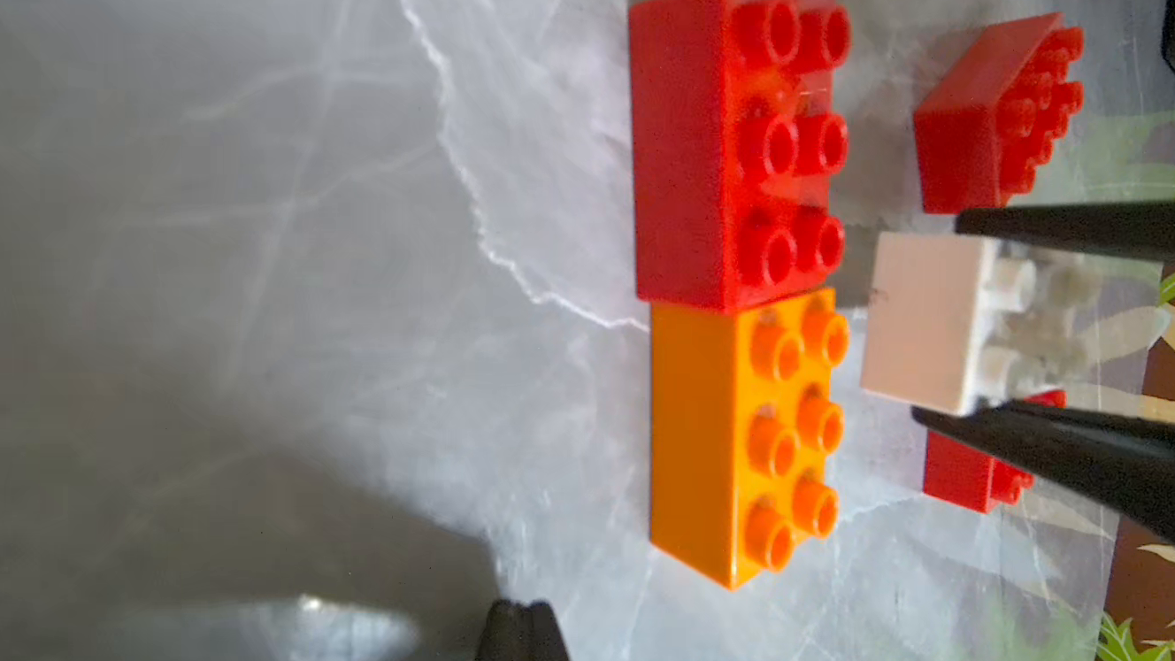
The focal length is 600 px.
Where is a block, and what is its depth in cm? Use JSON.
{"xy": [742, 45], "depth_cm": 9.0}
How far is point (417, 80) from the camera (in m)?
0.080
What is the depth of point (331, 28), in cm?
7.3
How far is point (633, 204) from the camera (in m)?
0.108
